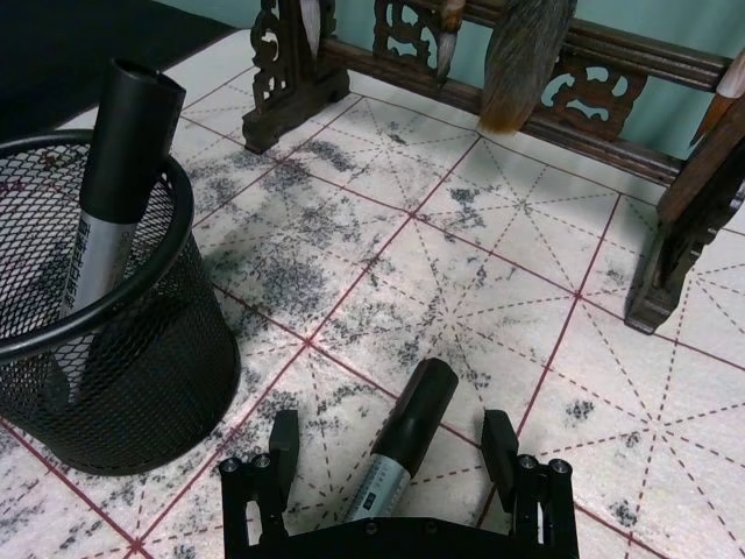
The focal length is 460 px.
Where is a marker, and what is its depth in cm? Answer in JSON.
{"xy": [404, 439], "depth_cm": 17.3}
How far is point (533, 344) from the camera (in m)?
0.217
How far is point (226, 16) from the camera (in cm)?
43.0
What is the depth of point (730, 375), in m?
0.208
